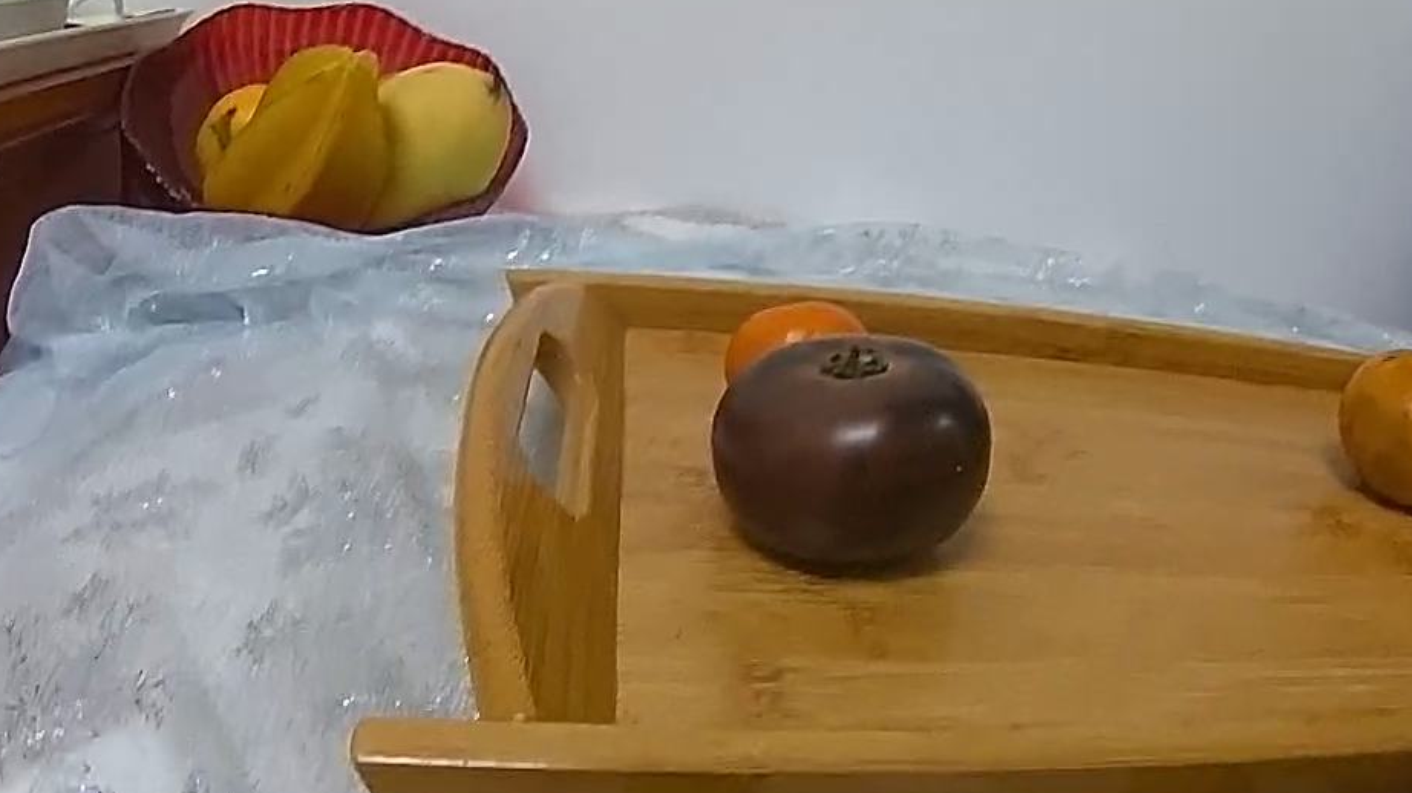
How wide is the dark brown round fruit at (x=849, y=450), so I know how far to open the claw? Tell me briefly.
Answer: Just about 0.063 metres.
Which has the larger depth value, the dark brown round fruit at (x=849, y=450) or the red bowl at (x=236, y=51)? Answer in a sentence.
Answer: It would be the red bowl.
